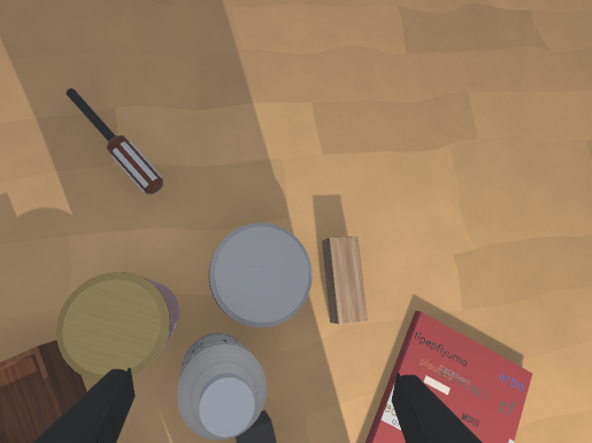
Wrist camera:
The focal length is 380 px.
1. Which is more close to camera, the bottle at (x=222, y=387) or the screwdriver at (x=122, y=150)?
The bottle is closest.
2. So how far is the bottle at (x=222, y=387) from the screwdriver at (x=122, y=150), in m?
~0.210 m
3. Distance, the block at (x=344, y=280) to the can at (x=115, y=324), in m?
About 0.201 m.
